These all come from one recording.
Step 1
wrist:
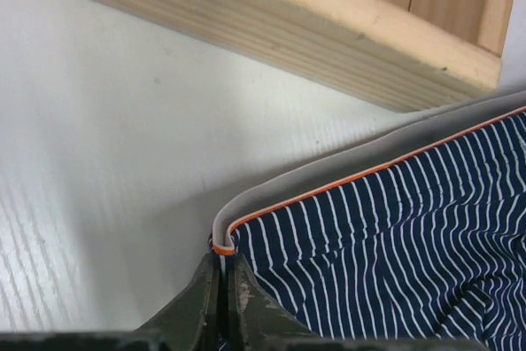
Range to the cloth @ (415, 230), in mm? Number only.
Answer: 208
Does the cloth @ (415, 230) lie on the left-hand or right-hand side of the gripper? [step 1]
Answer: right
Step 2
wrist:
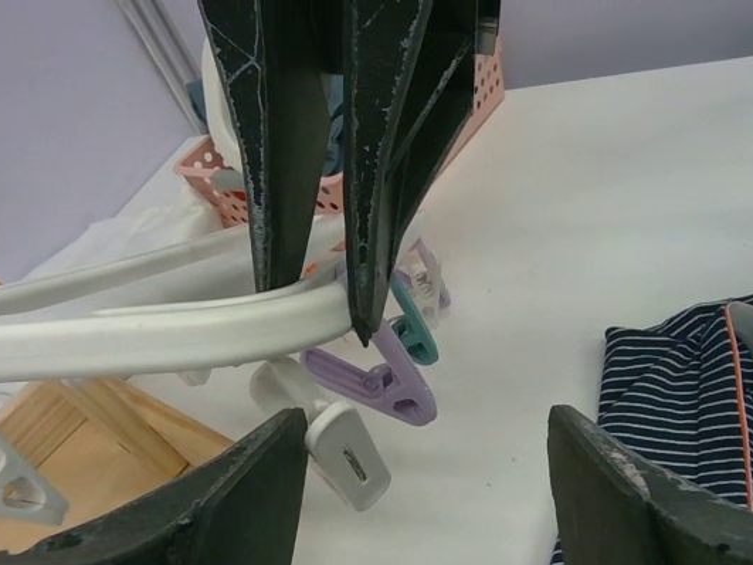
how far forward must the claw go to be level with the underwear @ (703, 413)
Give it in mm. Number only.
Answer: 91
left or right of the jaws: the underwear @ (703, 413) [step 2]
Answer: right
